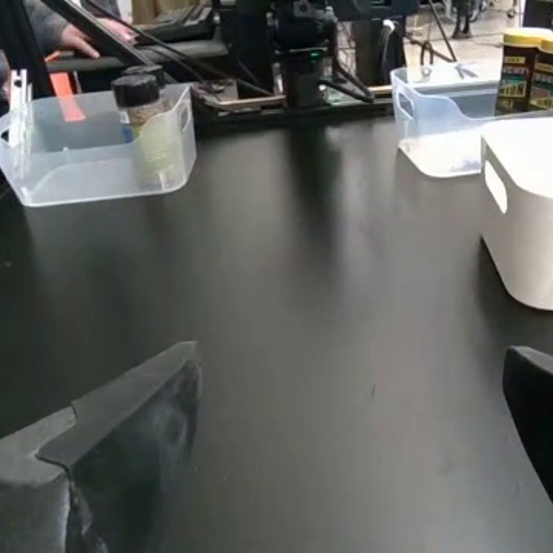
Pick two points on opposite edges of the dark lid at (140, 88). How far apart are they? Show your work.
Real size ≈ 4.3 cm
Edge pixels: (114, 92), (158, 87)
Size in pixels = √((158 - 114)² + (92 - 87)²) = 44 px
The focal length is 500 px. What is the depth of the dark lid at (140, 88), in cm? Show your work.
Depth = focal length · real size / size in pixels = 500 · 4.3 / 44 = 48.9 cm
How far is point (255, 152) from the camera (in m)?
0.607
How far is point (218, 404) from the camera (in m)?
0.273
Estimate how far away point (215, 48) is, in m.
1.041
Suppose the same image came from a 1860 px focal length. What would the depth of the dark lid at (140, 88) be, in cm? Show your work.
Depth = focal length · real size / size in pixels = 1860 · 4.3 / 44 = 181.8 cm
